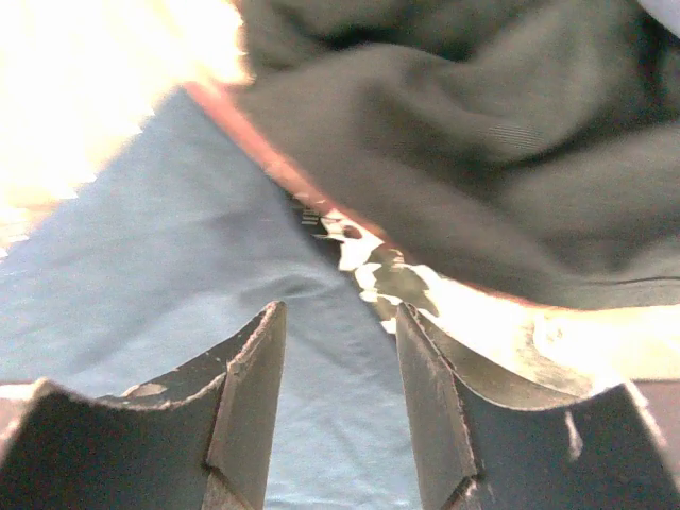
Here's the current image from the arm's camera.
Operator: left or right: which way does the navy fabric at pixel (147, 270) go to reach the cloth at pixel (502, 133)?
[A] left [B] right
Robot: B
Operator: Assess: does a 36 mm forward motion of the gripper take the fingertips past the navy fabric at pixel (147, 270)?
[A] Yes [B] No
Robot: B
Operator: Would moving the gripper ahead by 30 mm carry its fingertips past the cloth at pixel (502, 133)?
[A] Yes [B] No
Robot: B
